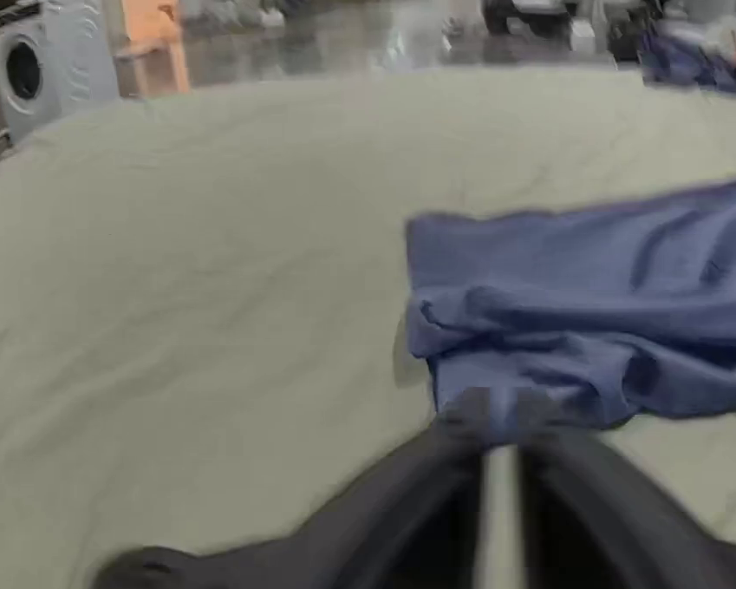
Where along the depth axis is the surface at (353, 396), counting from the camera? -> 32.6 centimetres
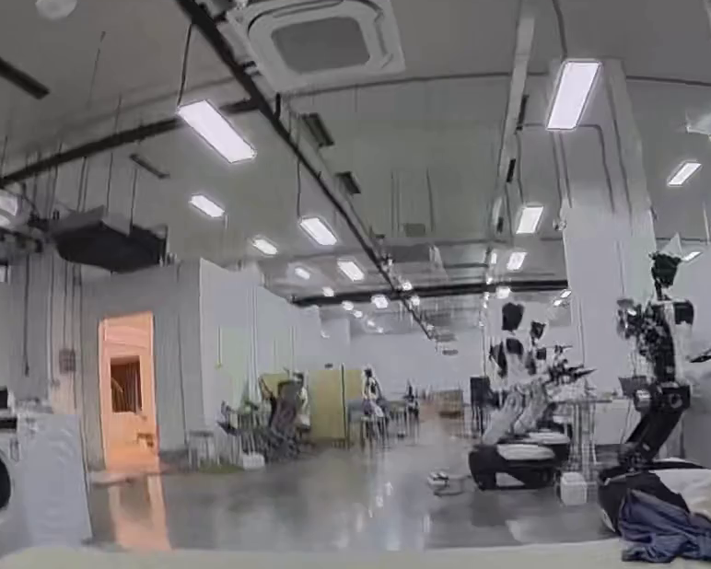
Where along the depth axis is the surface at (670, 147), counting from the camera? -> 695.3 centimetres
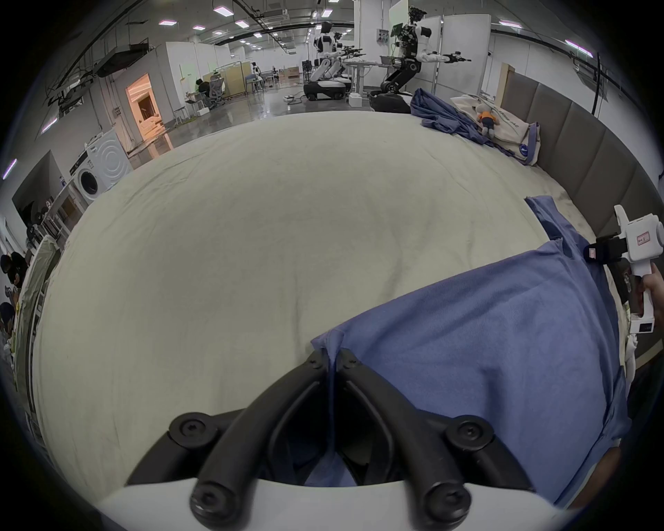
Where along the depth axis is the surface at (328, 100), counting from the camera? -> 261.6 centimetres
